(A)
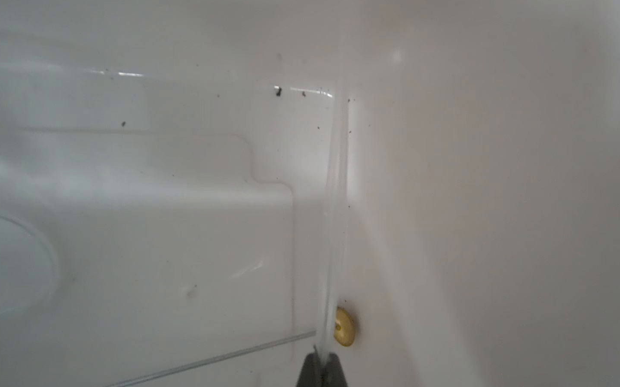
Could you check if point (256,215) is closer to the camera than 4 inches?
No

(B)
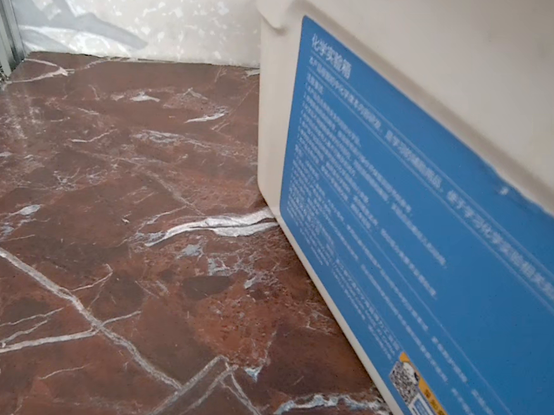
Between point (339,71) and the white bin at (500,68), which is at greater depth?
Point (339,71)

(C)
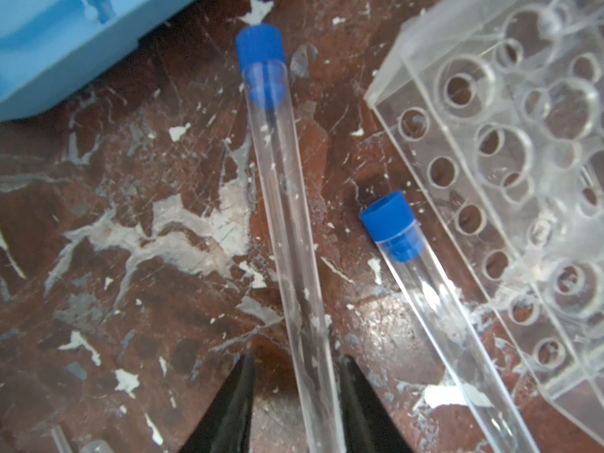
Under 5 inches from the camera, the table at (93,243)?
Yes

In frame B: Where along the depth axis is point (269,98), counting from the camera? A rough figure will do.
9 inches

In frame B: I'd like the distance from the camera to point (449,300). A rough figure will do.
6 inches

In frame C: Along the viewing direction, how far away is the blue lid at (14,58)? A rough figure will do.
3 inches

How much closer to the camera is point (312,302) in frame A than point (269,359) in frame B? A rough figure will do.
2 inches

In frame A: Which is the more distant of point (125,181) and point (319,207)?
Point (319,207)

